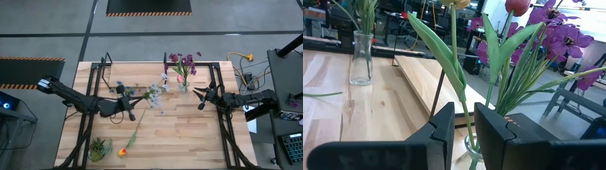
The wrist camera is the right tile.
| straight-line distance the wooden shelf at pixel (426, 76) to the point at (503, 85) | 356 mm |
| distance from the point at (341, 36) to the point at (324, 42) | 85 mm |
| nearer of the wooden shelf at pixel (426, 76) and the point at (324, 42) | the wooden shelf at pixel (426, 76) |
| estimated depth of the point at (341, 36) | 585 mm |
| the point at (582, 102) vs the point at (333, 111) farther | the point at (582, 102) |
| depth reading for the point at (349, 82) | 427 mm |
